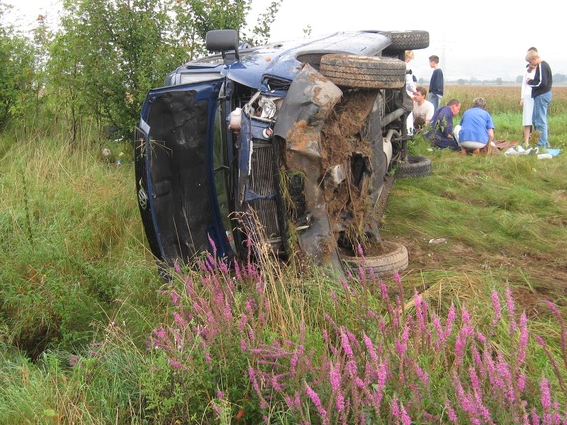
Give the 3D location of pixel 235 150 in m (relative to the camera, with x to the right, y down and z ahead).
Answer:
(-0.36, -0.47, 4.72)

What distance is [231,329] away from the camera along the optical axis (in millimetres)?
3213

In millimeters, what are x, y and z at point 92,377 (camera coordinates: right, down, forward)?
(-1061, 915, 3500)

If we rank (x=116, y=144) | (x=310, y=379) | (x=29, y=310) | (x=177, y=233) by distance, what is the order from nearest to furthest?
1. (x=310, y=379)
2. (x=29, y=310)
3. (x=177, y=233)
4. (x=116, y=144)

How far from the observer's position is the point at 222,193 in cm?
495

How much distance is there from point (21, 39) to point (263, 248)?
7350mm

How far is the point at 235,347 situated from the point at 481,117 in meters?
7.97

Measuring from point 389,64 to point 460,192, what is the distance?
2.98 meters

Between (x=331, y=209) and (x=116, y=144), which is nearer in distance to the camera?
(x=331, y=209)

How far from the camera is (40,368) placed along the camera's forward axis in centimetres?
404

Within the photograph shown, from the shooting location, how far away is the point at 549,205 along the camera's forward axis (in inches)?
266

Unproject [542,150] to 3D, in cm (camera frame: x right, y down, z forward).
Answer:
(433, -104, 1033)

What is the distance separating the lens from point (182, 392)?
2.99 meters

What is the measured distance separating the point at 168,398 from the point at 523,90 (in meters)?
10.2

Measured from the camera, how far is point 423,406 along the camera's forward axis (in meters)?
2.52

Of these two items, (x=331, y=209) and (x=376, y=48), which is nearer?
(x=331, y=209)

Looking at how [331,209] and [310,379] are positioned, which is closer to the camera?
[310,379]

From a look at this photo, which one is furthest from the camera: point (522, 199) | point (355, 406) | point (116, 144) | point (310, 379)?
point (116, 144)

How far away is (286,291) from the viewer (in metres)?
3.85

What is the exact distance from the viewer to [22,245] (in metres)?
5.05

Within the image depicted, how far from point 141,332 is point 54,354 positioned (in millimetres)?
555

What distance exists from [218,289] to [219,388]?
65cm

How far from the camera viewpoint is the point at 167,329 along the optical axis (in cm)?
394
